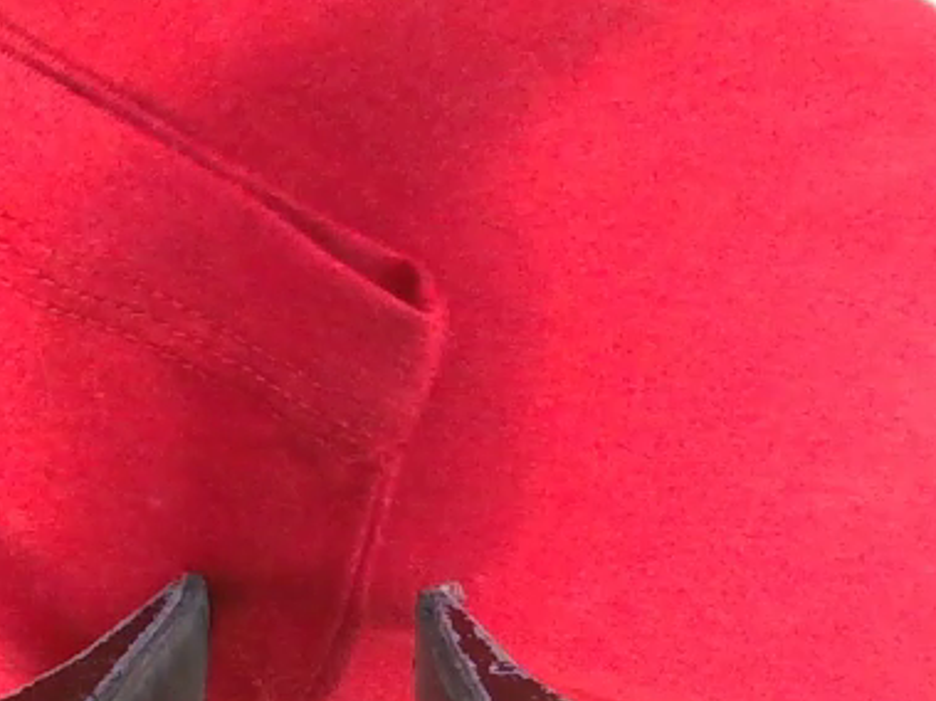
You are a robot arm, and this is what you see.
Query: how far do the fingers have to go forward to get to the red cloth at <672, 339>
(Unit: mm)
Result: 39
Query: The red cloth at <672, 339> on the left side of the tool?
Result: no
